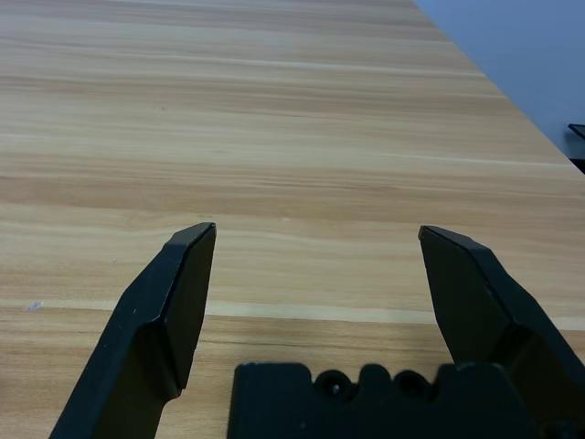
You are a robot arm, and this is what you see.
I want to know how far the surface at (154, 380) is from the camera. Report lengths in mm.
81

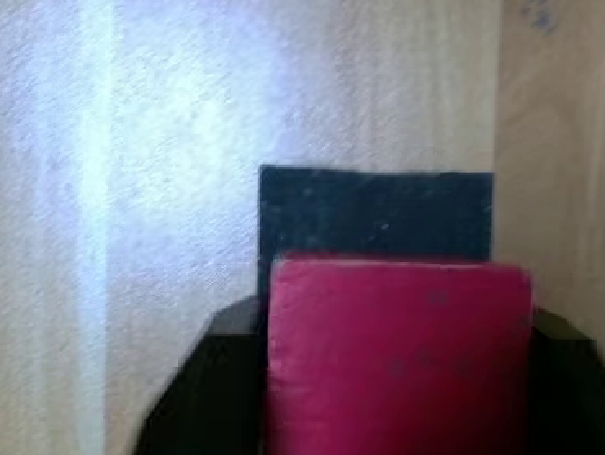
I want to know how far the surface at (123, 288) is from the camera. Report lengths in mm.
134

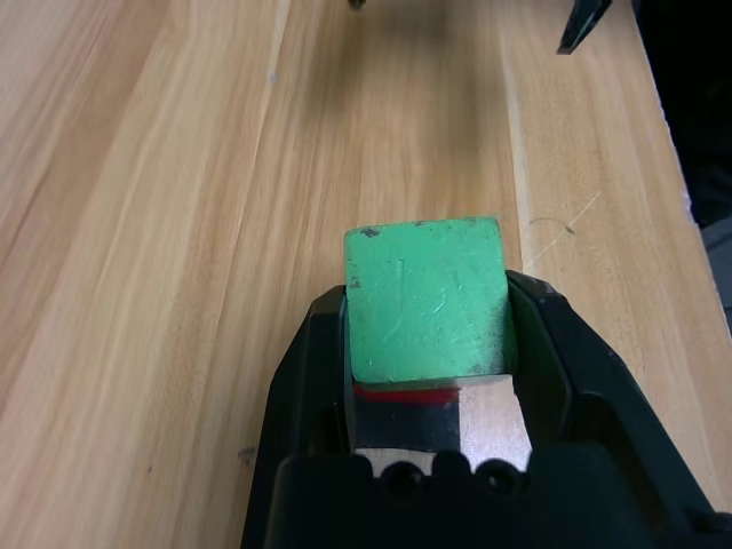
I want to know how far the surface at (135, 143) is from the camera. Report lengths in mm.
237

